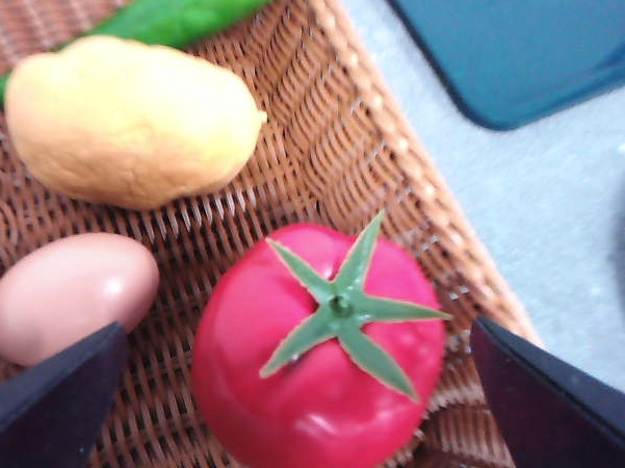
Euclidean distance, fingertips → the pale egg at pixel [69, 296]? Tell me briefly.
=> About 8.9 cm from the pale egg at pixel [69, 296].
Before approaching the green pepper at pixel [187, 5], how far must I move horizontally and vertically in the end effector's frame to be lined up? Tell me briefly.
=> Go 4.9 cm to the left and 8.6 cm up.
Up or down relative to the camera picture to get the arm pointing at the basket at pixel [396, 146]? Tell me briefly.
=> I'd say up.
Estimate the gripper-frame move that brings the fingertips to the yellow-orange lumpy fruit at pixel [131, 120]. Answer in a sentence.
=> The gripper should go 6.1 cm to the left, 4.5 cm up and 6.4 cm forward.
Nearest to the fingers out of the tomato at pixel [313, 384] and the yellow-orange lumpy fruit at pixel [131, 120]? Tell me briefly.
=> the tomato
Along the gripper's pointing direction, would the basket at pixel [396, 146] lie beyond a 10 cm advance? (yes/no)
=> no
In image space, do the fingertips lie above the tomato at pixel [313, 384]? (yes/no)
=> Yes.
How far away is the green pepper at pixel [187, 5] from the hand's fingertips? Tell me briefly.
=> I estimate 15.4 cm.
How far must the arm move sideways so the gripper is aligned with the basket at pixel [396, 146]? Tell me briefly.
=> Best guess: 3.5 cm to the right.
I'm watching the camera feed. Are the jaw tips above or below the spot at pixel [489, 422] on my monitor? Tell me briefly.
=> The jaw tips appear above the spot at pixel [489, 422] in the photo.
